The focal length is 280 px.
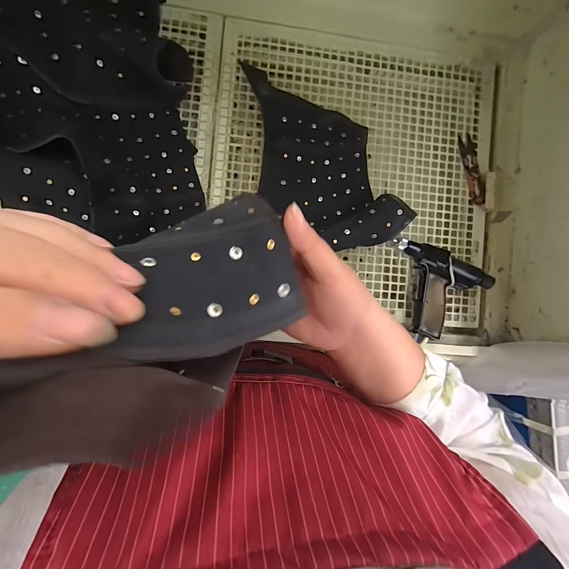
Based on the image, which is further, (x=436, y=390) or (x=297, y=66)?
(x=297, y=66)

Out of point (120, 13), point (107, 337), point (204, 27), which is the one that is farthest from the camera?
point (204, 27)

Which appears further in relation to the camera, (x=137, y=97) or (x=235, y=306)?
(x=137, y=97)

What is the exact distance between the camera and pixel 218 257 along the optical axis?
0.153m

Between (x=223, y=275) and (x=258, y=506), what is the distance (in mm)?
129

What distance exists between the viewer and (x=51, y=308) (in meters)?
0.065

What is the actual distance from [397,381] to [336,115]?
1.284 feet

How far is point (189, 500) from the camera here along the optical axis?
0.508 ft

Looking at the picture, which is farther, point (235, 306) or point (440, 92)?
point (440, 92)

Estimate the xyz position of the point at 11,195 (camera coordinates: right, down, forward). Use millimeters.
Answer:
(-331, -108, 342)

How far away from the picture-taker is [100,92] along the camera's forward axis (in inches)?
14.72

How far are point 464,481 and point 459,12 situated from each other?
0.613 m

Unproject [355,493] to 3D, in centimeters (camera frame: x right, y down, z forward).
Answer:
(4.2, 12.3, 16.6)

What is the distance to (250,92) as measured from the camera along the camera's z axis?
0.421m

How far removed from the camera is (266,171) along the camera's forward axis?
41.5 cm

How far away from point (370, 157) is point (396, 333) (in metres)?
0.316

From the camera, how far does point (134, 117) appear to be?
0.391 meters

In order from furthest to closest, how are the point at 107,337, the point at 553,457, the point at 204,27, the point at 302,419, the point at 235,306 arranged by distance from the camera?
1. the point at 553,457
2. the point at 204,27
3. the point at 302,419
4. the point at 235,306
5. the point at 107,337

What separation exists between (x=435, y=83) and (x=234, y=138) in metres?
0.334

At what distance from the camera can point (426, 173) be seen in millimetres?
442

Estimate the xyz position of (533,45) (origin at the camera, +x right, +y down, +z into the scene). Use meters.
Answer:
(0.396, -0.380, 0.449)

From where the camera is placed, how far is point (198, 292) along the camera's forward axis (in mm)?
138

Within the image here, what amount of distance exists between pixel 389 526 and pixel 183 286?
16.7cm
